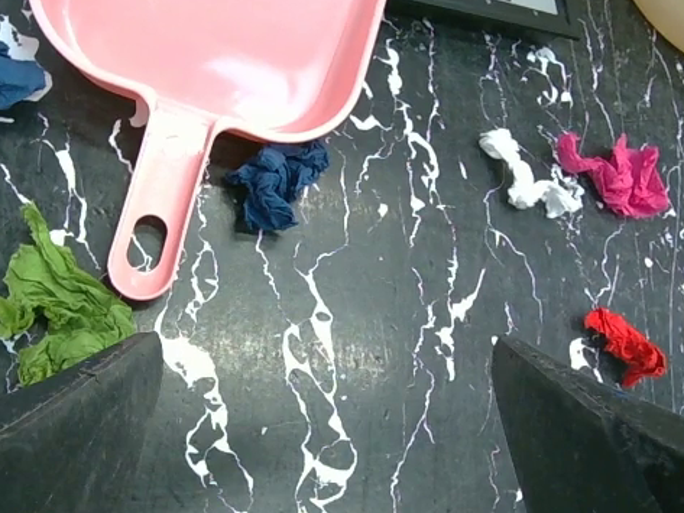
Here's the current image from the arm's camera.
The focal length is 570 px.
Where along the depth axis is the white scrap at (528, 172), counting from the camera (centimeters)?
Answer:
Around 31.7 centimeters
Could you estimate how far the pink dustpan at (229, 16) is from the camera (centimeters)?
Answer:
Around 25.0 centimeters
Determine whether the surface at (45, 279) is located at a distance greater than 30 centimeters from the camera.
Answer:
No
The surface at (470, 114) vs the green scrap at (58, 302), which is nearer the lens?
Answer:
The green scrap at (58, 302)
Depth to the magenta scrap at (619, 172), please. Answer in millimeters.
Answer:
Around 344 millimeters
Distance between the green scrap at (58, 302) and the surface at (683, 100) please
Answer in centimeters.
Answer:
Around 43.6 centimeters
